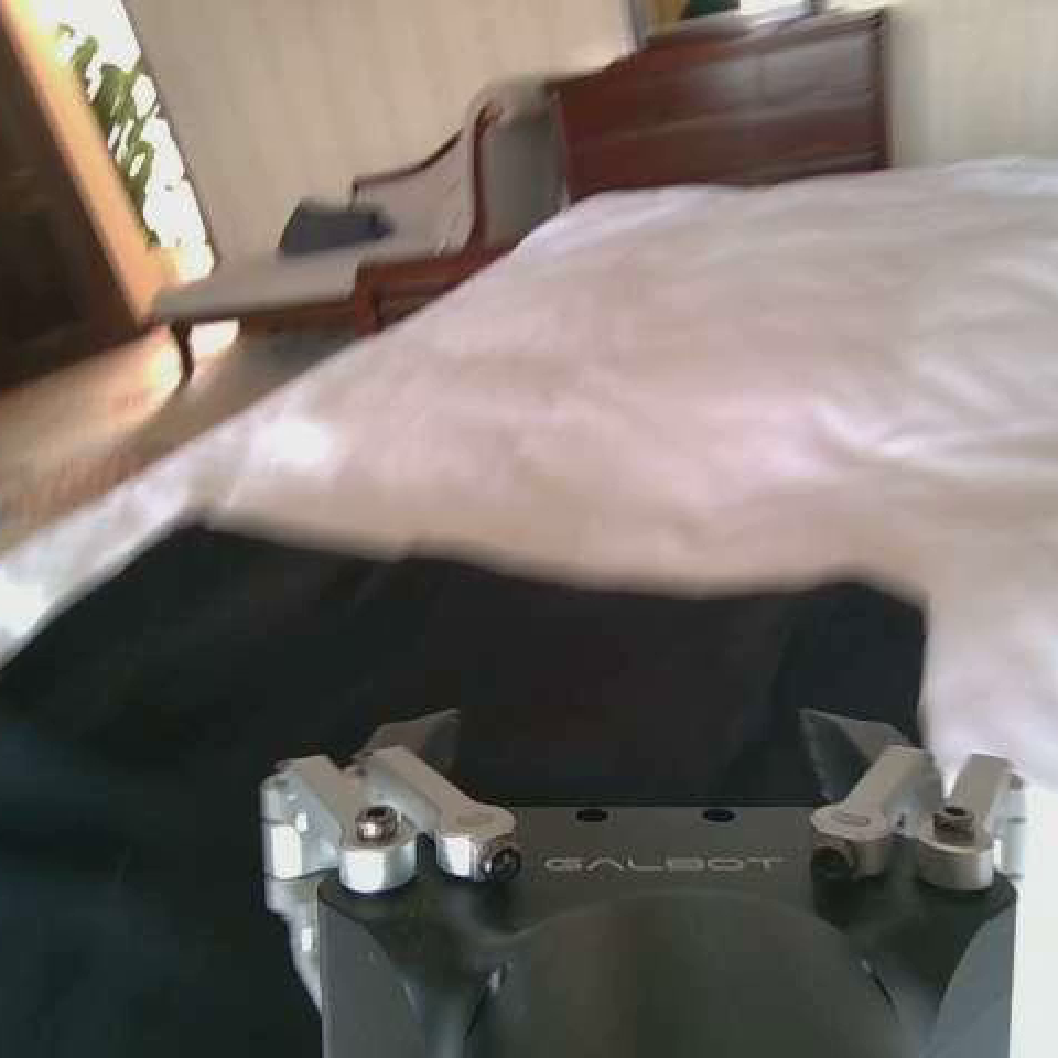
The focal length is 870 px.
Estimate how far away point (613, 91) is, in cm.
294.5
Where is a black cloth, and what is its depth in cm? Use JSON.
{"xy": [320, 225], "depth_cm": 364.3}
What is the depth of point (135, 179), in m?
4.756
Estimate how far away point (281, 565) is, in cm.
49.8
